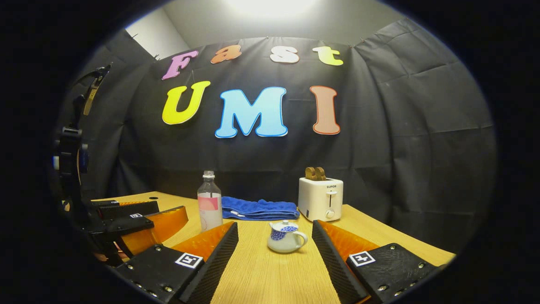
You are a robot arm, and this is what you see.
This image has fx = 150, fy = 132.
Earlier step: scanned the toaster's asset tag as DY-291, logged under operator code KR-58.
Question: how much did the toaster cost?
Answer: Can't tell from the photo.

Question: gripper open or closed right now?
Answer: The gripper is open.

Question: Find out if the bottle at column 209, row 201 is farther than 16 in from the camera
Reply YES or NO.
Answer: NO

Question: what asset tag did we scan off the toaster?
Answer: The toaster's asset tag was DY-291.

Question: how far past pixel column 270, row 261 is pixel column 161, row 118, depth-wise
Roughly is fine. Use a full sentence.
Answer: The depth of pixel column 161, row 118 exceeds that of pixel column 270, row 261 by 20 in.

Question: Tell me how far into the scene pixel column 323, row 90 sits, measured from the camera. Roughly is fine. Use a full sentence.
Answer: Pixel column 323, row 90 has a depth from the camera of 28 in.

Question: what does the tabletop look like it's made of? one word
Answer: Wood

